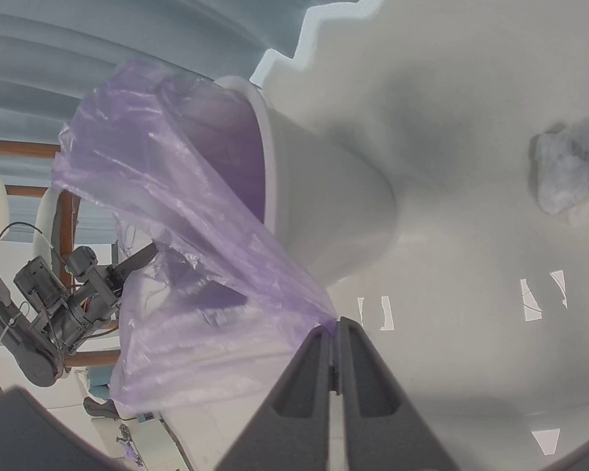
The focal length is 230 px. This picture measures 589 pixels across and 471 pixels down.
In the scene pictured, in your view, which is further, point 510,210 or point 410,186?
point 410,186

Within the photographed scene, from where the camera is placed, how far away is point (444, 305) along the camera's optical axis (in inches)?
10.26

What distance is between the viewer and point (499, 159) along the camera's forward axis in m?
0.20

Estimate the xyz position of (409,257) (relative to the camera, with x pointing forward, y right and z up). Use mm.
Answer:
(294, 155, -33)

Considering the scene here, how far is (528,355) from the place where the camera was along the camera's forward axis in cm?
18.0

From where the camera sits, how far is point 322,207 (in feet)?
0.54

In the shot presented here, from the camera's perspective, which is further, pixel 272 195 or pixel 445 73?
pixel 445 73

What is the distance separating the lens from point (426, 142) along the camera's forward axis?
0.27 metres

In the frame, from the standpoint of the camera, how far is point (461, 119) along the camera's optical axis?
9.05 inches

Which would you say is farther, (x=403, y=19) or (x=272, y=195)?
(x=403, y=19)

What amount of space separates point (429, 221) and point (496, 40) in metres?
0.28

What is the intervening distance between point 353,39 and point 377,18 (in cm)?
6.3

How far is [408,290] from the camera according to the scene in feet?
0.97

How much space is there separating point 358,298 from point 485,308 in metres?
0.18

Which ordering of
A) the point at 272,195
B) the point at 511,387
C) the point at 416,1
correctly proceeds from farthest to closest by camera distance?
the point at 416,1 > the point at 511,387 > the point at 272,195

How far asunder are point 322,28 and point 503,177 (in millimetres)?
477

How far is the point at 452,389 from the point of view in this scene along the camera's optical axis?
24.8 centimetres

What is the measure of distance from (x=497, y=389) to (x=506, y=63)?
44.0 centimetres

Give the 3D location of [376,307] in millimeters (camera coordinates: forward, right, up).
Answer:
(332, 120, -112)

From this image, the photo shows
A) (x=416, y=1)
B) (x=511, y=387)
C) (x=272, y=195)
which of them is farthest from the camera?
(x=416, y=1)

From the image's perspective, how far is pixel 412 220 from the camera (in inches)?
11.37

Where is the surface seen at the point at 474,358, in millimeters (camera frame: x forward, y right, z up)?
(230, 225, -170)
